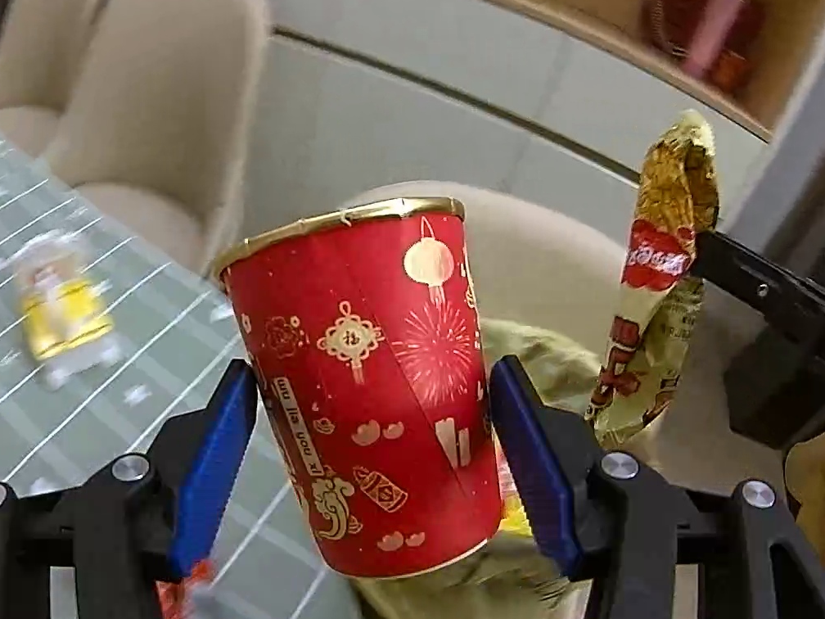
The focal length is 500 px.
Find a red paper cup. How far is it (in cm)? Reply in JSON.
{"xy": [355, 308], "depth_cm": 9.8}
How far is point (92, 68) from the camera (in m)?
0.843
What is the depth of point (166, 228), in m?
0.917
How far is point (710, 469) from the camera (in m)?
1.255
